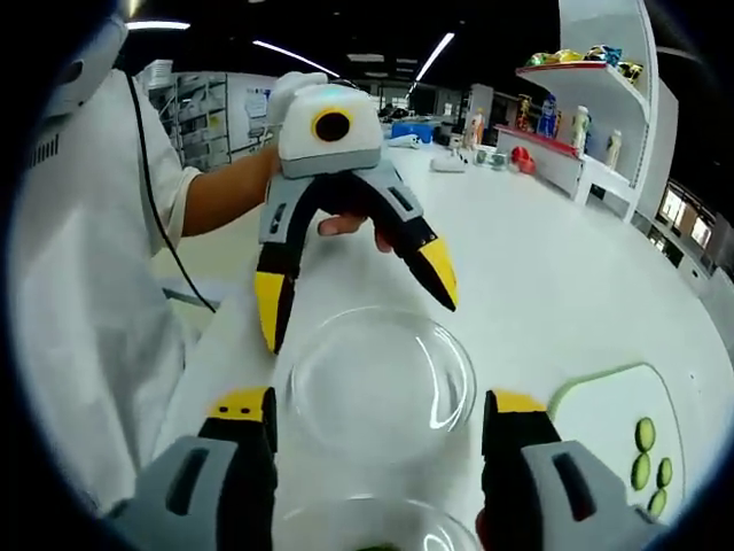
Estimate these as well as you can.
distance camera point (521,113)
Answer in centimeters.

85.3 centimeters

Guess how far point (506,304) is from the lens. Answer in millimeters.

199 millimeters

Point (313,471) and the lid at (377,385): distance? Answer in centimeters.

6.7 centimeters

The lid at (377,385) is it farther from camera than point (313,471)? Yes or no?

yes

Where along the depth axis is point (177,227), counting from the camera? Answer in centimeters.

23.5 centimeters

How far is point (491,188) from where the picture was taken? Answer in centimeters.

49.1 centimeters

